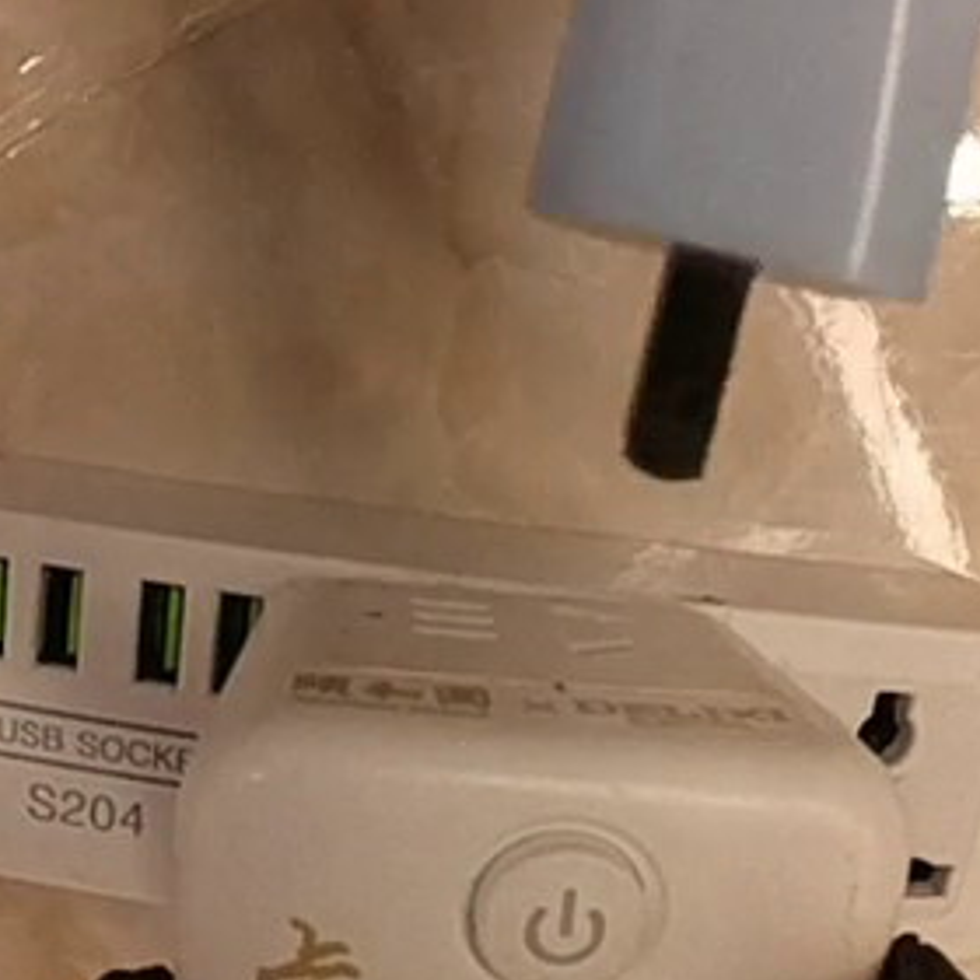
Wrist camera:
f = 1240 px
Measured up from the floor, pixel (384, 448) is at 0.0 cm.
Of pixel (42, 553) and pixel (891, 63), pixel (891, 63) is higher.
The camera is 16.9 cm above the floor.
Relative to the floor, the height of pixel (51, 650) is 3.0 cm.
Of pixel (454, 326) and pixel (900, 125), pixel (900, 125) is higher.
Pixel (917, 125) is 10.0 cm above the floor.
